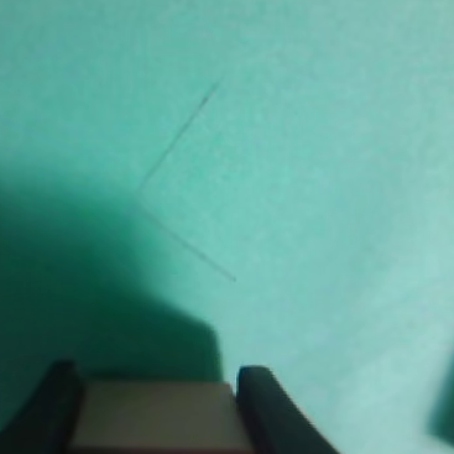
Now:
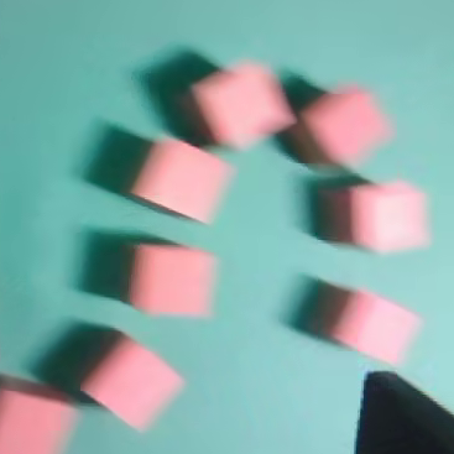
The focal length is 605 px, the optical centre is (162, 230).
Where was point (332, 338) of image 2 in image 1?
out of view
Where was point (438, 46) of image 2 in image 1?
out of view
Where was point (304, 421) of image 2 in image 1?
out of view
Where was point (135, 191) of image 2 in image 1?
out of view
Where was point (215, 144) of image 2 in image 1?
out of view
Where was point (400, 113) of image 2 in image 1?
out of view
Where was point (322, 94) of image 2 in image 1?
out of view
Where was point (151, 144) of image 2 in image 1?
out of view
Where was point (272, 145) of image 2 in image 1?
out of view
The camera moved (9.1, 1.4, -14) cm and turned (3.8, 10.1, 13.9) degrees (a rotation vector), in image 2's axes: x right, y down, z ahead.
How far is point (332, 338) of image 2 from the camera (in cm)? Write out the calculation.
In image 1: out of view, so can't triangulate
Depth by eye ≈ 30.9 cm
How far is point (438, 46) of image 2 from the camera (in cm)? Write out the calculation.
In image 1: out of view, so can't triangulate
Depth by eye ≈ 34.1 cm
